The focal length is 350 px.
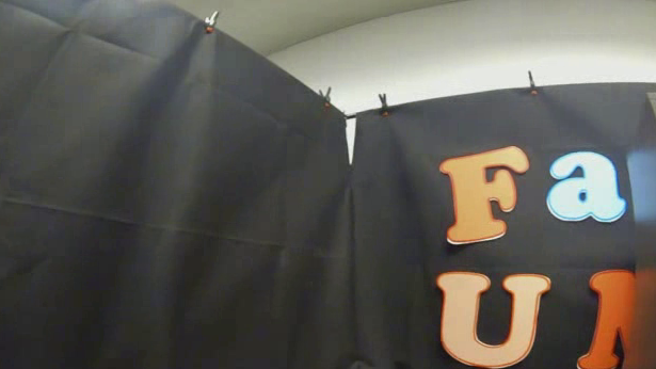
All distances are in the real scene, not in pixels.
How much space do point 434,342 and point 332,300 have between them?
1.098 feet

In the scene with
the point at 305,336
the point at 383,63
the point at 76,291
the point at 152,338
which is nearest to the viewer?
the point at 76,291

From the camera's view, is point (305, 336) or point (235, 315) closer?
point (235, 315)

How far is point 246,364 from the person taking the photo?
0.637 meters

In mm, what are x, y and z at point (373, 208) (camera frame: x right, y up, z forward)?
(144, -84, 1063)

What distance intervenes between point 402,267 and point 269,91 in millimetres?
691

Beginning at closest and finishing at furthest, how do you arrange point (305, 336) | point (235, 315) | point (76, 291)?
point (76, 291) → point (235, 315) → point (305, 336)

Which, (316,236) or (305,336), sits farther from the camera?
(316,236)

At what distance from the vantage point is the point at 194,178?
25.68 inches

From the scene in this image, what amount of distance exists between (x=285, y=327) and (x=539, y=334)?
2.140 ft

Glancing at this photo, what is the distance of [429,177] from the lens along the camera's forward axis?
3.346 feet

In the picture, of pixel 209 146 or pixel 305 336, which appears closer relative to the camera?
pixel 209 146

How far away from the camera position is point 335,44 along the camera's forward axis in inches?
90.98

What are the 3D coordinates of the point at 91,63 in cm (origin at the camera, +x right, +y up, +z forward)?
(-41.9, 26.8, 47.0)

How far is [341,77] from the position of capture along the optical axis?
7.150 feet

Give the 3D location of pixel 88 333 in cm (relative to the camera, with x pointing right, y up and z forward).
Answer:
(-38.9, -24.7, 39.5)

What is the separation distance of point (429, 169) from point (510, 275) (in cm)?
44.2

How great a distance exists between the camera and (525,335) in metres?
0.682

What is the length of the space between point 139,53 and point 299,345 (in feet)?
2.803

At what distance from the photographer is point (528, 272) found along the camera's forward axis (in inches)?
29.07

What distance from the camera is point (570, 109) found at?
0.825 m

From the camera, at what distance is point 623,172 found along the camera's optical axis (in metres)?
0.662

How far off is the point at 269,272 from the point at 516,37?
1.764m
